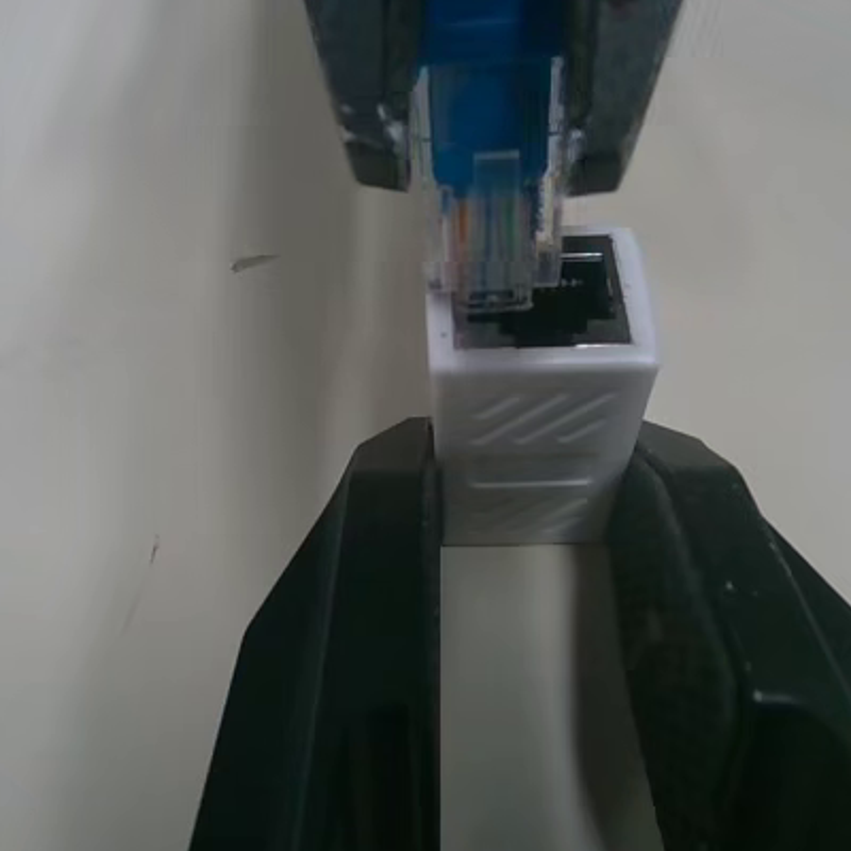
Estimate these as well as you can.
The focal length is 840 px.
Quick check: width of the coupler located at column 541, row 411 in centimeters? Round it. 2 cm.
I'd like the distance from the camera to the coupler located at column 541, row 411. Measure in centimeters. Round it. 8 cm.
